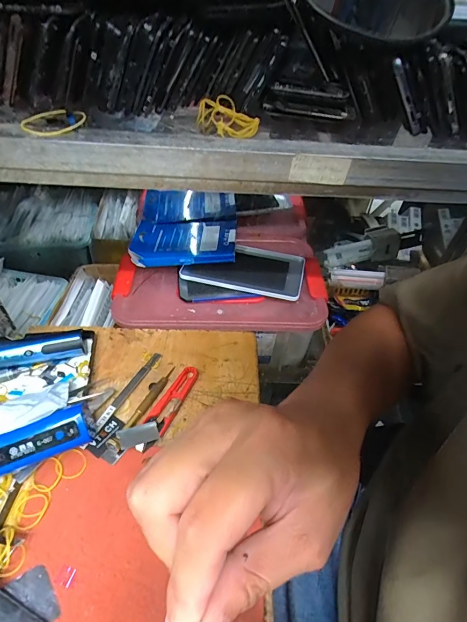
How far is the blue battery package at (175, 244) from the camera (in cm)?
59.3
